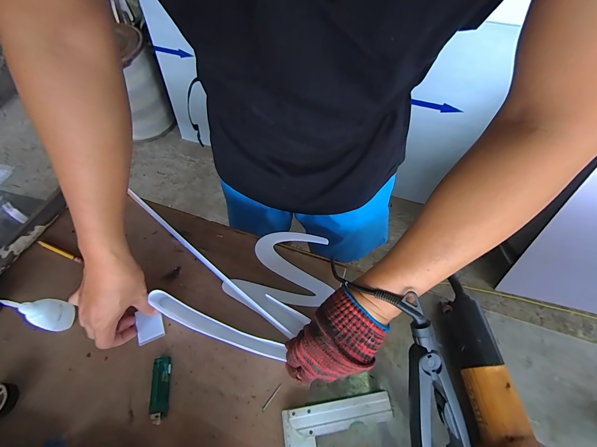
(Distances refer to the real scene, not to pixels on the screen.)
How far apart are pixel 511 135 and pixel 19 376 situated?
26.89 inches

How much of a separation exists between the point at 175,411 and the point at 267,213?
36.9cm

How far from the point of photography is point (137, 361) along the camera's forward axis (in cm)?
42.2

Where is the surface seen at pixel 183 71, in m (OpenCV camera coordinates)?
(-0.583, -0.771, 1.430)

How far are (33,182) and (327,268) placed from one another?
184.8cm

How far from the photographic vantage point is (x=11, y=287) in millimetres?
468

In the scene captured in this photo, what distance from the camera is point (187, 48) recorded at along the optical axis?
4.172 ft

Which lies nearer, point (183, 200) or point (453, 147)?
point (453, 147)

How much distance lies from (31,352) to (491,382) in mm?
657

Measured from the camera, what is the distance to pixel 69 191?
0.321 m

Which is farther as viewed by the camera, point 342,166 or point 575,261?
point 575,261

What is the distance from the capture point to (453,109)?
103.6 cm

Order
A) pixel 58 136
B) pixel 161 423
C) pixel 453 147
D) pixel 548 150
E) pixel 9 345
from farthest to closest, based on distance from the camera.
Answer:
pixel 453 147 > pixel 9 345 > pixel 161 423 > pixel 58 136 > pixel 548 150

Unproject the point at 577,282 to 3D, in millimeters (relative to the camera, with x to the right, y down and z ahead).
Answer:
(1348, 285, 1365)

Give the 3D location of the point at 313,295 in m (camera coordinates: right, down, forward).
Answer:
(0.024, 0.117, 0.463)

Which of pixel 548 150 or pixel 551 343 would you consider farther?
pixel 551 343

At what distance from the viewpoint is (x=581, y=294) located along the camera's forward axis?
1305mm

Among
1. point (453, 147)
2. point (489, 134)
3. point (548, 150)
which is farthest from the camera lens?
point (453, 147)

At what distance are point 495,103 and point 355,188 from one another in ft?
2.668

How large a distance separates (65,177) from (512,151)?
446 mm

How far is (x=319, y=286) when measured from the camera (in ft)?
1.521

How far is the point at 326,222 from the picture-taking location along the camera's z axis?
592 mm

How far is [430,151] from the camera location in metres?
1.107
